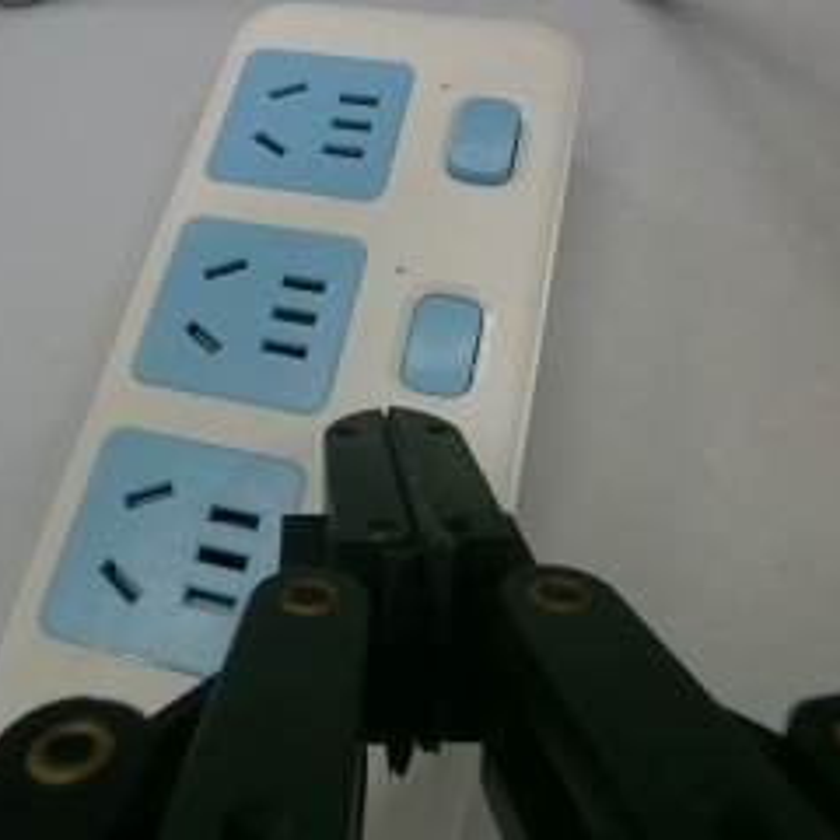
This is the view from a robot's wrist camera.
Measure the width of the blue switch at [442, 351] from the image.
I'd say 1.1 cm.
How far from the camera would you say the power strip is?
13.2 cm.
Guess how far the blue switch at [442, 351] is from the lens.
Depth: 12.6 cm.
